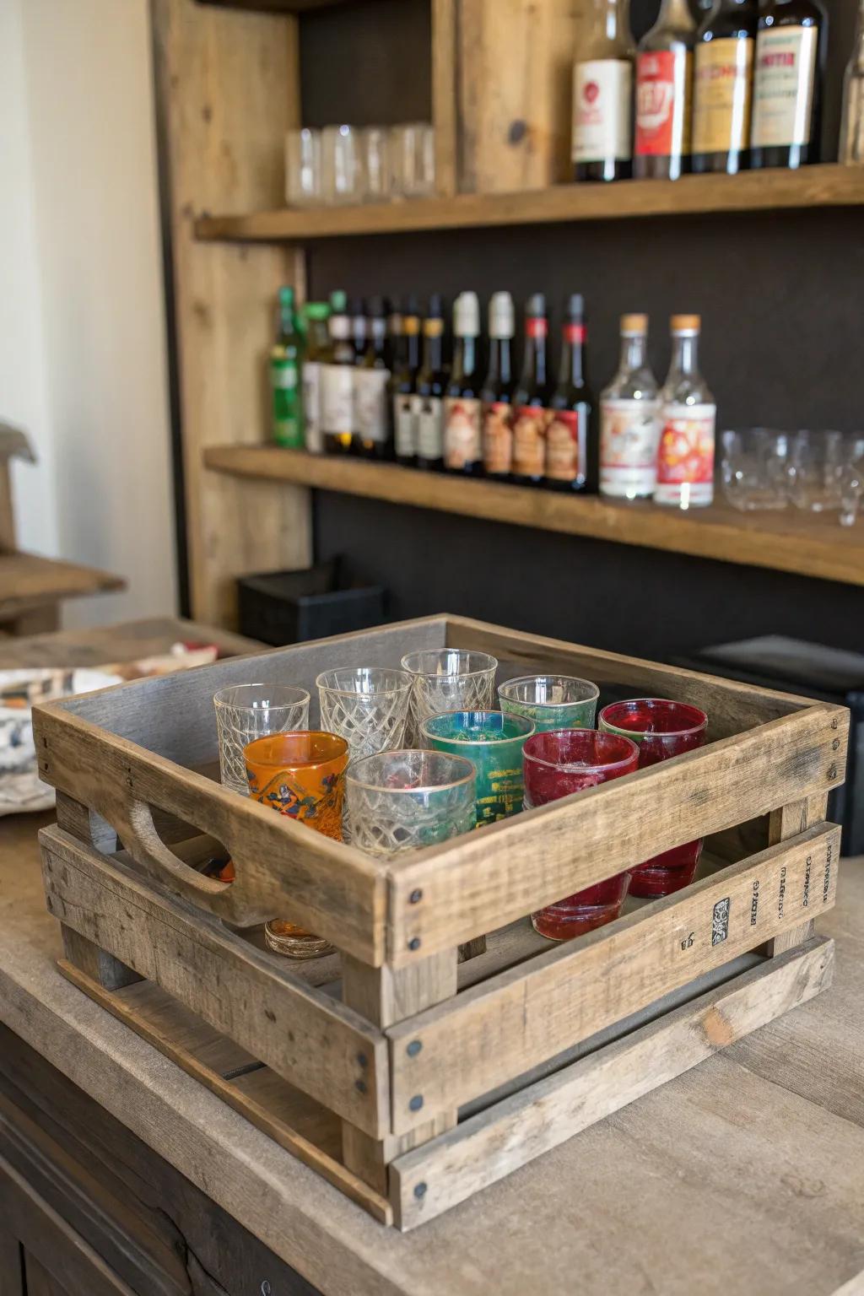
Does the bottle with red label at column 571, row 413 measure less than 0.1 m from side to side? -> yes
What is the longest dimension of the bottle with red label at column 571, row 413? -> It measures roughly 0.27 m.
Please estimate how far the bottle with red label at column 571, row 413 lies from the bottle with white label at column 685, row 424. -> Roughly 0.24 m in a straight line.
